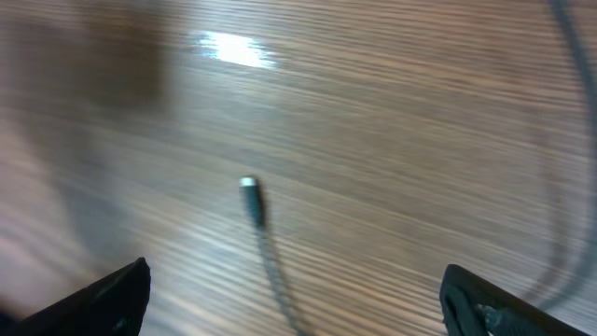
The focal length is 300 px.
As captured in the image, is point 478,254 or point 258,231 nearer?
point 478,254

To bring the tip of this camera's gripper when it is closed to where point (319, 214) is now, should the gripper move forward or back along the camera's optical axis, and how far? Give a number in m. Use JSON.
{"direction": "forward", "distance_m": 0.125}

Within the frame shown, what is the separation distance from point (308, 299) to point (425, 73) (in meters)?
0.181

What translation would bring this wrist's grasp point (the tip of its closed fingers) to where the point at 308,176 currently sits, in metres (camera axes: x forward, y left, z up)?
(0.123, -0.009, 0.028)

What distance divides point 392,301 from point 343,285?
3.5 cm

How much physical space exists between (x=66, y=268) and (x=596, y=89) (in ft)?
1.531

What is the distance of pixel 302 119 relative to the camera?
8.36 inches

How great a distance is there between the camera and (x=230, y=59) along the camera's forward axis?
22.3cm

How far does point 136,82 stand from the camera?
0.834 feet

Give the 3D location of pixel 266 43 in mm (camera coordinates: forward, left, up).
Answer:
(212, 21, 87)

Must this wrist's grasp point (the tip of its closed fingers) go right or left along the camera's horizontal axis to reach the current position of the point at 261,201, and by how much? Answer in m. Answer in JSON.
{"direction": "left", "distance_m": 0.026}

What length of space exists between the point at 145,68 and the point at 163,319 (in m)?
0.233

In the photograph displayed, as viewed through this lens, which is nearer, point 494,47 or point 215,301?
point 494,47

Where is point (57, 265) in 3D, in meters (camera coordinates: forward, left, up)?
(0.332, 0.264, -0.109)

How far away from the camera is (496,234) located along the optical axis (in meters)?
0.184

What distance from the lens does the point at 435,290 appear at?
20.2 centimetres

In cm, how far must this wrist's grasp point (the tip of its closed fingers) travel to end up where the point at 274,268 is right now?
15.3

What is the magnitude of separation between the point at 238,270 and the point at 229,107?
0.435ft

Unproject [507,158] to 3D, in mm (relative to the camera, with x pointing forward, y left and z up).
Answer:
(176, -124, 5)

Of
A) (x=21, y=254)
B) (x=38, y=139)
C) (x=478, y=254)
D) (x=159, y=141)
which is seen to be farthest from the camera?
(x=21, y=254)

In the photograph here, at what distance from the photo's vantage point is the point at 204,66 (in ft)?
0.757

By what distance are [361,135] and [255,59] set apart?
9.3cm

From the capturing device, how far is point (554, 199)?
17.1cm

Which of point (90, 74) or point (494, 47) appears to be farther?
point (90, 74)

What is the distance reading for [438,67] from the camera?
180 mm

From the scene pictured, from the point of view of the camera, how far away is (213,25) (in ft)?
0.731

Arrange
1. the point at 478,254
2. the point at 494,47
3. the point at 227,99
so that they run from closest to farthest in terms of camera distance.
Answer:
1. the point at 494,47
2. the point at 478,254
3. the point at 227,99
